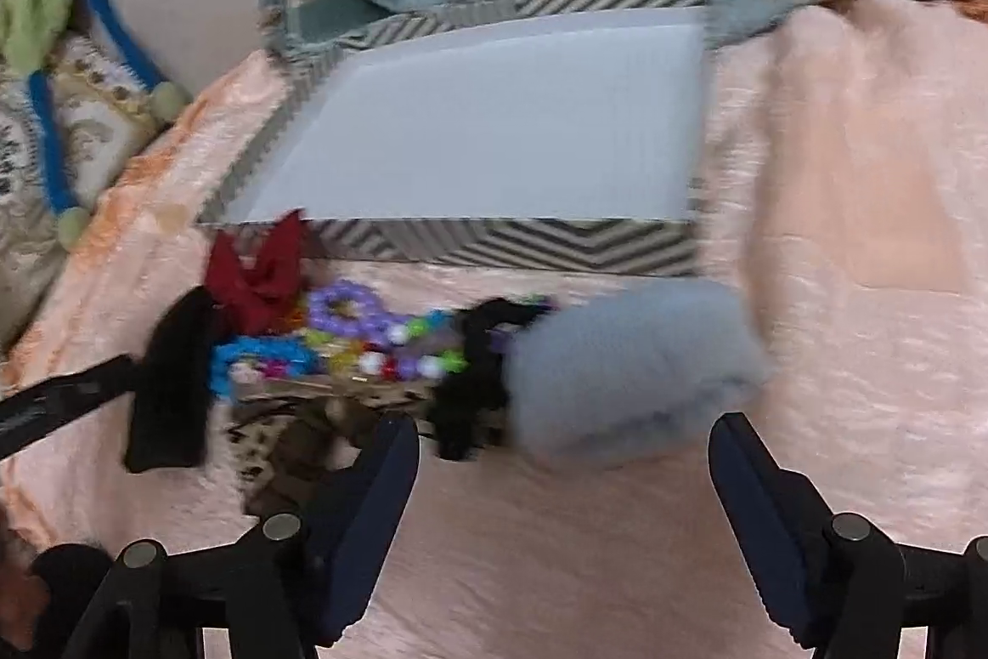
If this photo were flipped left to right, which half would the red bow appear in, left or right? right
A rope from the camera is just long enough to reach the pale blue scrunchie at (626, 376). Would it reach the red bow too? no
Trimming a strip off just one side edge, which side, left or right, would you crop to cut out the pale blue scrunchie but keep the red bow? right
